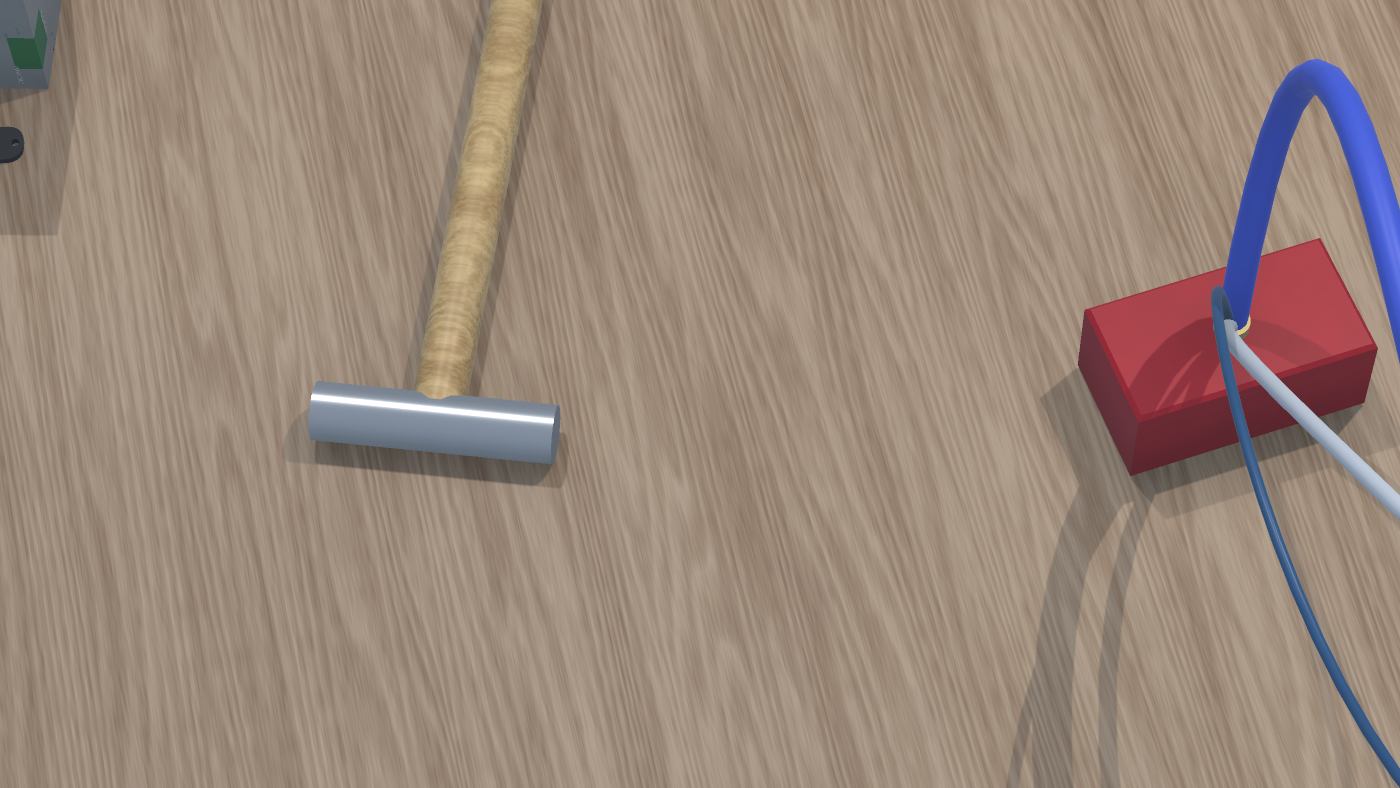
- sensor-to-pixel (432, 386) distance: 1.67 m
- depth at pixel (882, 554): 1.64 m
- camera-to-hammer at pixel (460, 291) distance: 1.69 m
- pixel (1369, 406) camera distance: 1.68 m
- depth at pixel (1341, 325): 1.64 m
